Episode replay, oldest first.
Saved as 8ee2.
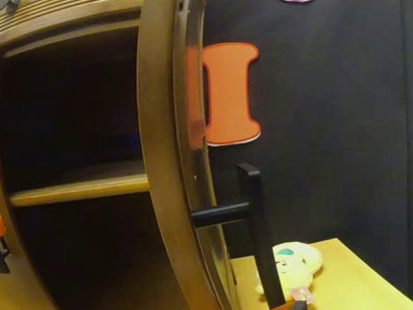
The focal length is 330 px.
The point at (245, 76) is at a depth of ninety-one centimetres.
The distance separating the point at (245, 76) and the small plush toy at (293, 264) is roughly fifty-eight centimetres.
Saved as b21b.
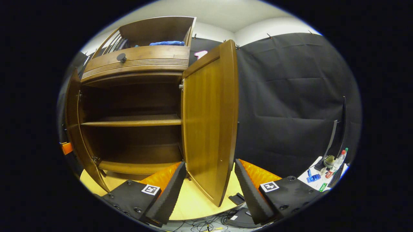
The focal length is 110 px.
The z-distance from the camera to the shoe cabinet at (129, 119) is forty-two centimetres.
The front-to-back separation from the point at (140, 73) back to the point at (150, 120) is ten centimetres.
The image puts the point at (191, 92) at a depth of thirty-three centimetres.
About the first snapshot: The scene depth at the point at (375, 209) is eighty-seven centimetres.
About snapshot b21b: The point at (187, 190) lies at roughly forty-two centimetres from the camera.
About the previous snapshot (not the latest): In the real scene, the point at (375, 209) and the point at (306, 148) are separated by thirty-one centimetres, point to point.
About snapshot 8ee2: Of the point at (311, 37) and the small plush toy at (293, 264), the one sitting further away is the point at (311, 37).
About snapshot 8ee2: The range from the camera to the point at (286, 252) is seventy-two centimetres.
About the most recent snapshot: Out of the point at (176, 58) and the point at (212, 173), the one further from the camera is the point at (176, 58).
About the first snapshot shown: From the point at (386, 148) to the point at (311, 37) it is forty-five centimetres.
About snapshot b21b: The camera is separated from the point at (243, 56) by ninety-four centimetres.
